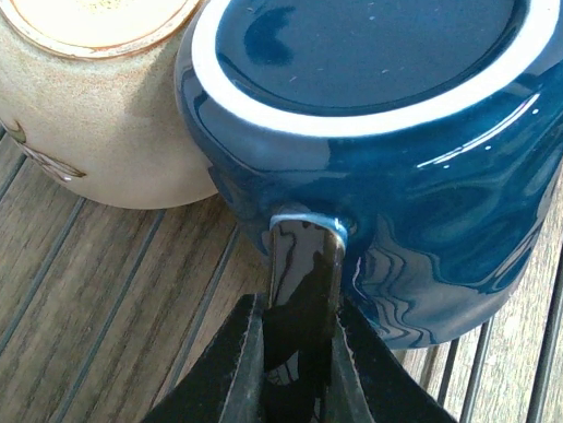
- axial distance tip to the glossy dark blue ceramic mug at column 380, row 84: 1 cm
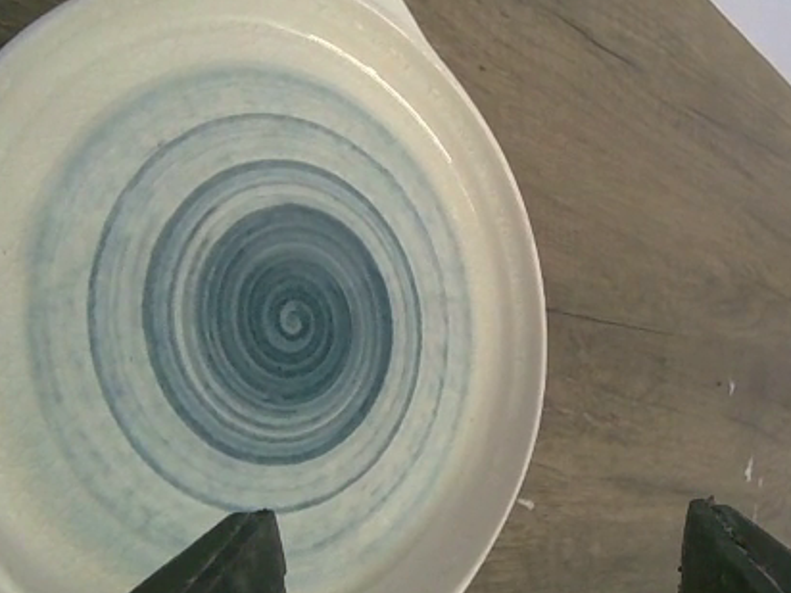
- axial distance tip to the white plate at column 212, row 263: 10 cm
